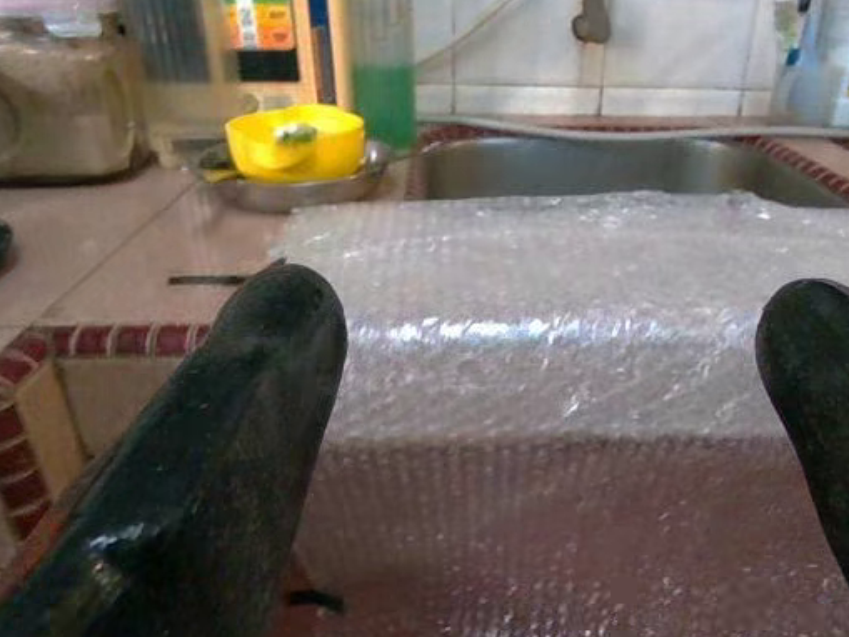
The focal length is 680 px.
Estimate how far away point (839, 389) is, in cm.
8.1
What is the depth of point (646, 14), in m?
0.82
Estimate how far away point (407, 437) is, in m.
0.35
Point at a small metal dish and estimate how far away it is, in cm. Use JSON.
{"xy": [254, 195], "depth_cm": 49.6}
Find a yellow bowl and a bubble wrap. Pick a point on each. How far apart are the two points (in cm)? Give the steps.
Yellow bowl: pixel (331, 154), depth ≈ 50.6 cm
Bubble wrap: pixel (561, 496), depth ≈ 39.2 cm
Gap across the image ≈ 27.4 cm
Depth gap = 50.6 − 39.2 = 11.4 cm
Distance = √(gap across the image² + depth gap²) = √(27.4² + 11.4²) = 29.7 cm
